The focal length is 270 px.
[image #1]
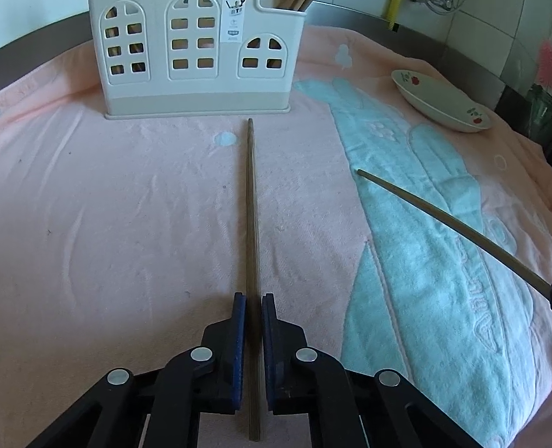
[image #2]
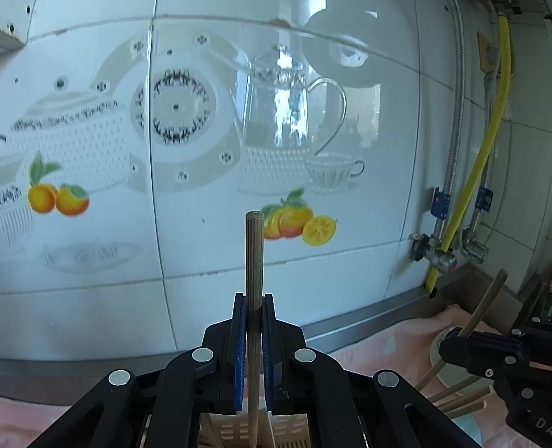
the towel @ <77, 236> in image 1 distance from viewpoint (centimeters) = 13
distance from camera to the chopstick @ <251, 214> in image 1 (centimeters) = 16
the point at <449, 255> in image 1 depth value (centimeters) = 17
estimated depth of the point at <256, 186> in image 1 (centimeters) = 18
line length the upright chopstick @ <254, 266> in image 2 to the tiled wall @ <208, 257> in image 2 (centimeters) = 17
